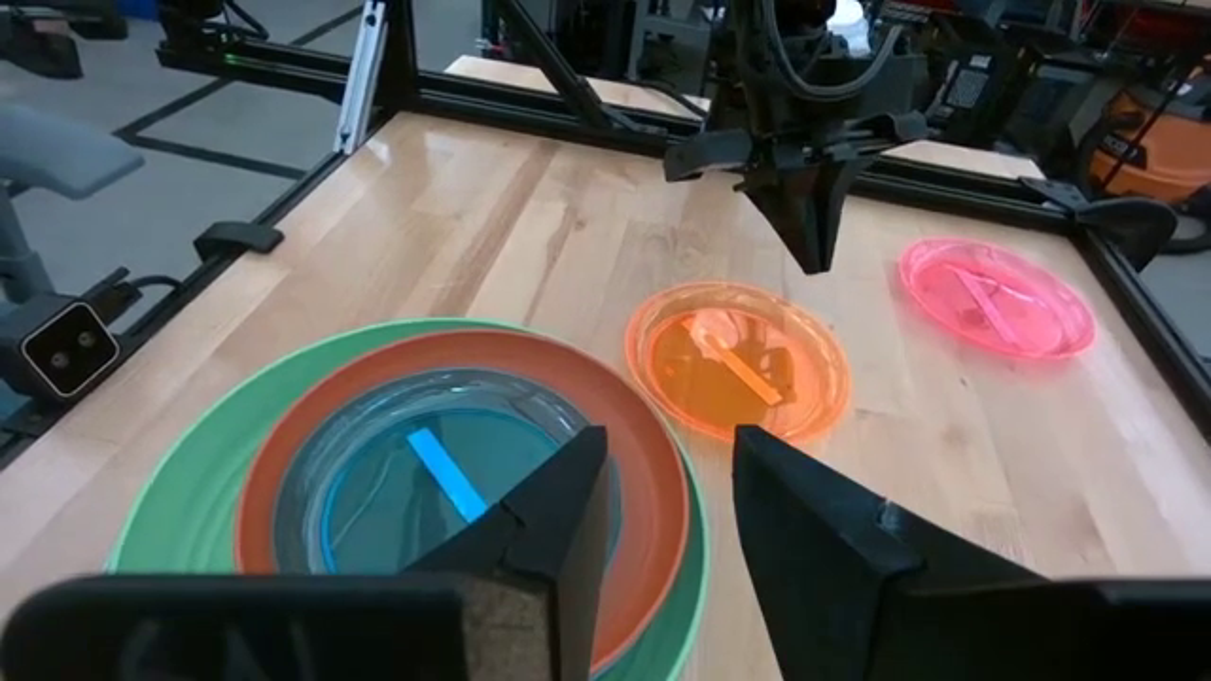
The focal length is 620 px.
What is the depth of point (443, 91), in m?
0.682
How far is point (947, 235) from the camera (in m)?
0.603
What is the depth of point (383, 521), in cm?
28.6
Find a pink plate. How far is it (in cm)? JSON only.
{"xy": [986, 292], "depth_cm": 53.5}
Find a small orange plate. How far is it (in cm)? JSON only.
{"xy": [738, 362], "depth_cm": 43.6}
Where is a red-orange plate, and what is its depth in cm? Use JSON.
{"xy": [526, 356], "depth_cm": 34.3}
